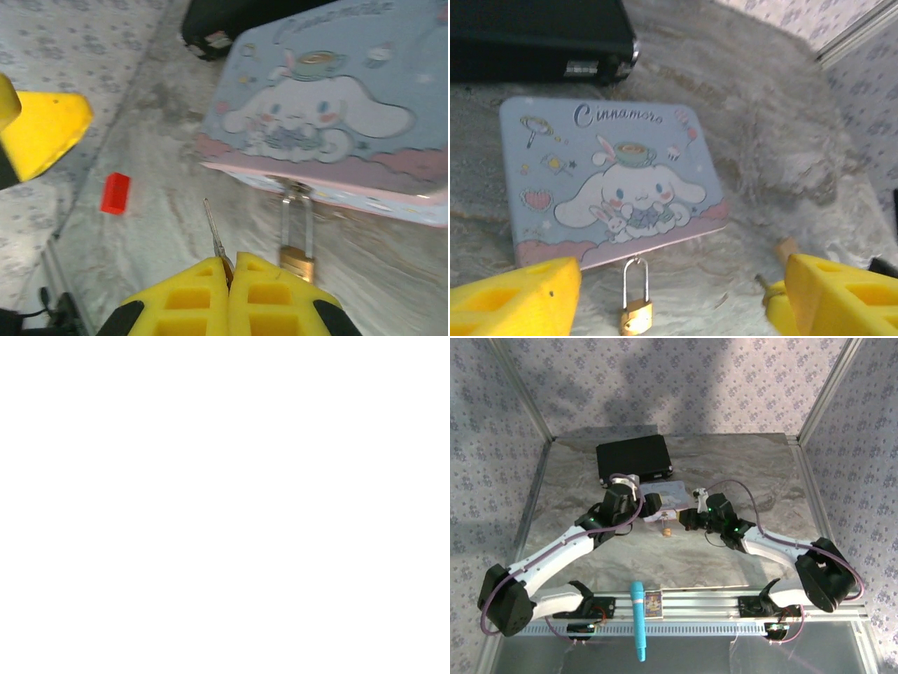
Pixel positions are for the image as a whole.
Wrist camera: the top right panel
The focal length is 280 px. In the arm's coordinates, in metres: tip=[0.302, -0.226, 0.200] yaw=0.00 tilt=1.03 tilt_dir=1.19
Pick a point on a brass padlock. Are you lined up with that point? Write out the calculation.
Brass padlock: pixel (634, 315)
Where the gripper would land if lowered straight down: (569, 293)
Gap right in the image ≈ 0.054 m
Gap up in the image ≈ -0.017 m
Image right, in the arm's axes = (cos(yaw), sin(yaw)) = (cos(0.00), sin(0.00)) = (1.000, 0.000)
Image up, in the arm's axes = (-sin(yaw), cos(yaw)) = (0.000, 1.000)
Move = gap right × image right + gap up × image up = 0.054 × (1.000, 0.000) + (-0.017) × (0.000, 1.000) = (0.054, -0.017) m
Goal = tip + move = (0.302, -0.226) + (0.054, -0.017) = (0.356, -0.243) m
Length of the move = √(0.054² + (-0.017)²) = 0.057 m
Lined up (within 0.02 m)? 0.057 ≥ 0.02, so no
